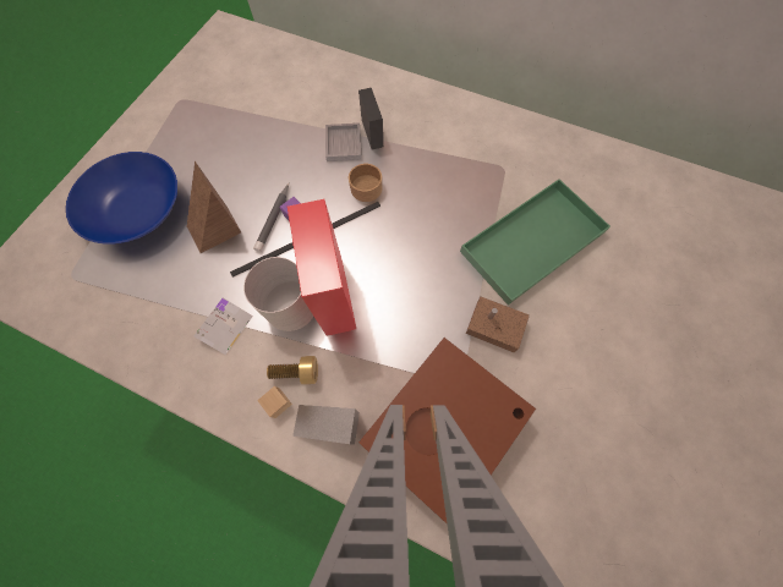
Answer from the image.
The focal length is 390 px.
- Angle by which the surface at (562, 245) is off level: 0 deg
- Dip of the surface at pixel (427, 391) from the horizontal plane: 0 deg
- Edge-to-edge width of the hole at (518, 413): 0.013 metres
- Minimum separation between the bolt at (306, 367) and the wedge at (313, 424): 0.027 metres
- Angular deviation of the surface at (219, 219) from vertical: 0 deg
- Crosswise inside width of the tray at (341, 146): 0.052 metres
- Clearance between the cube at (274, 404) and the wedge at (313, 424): 0.009 metres
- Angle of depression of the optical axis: 69 deg
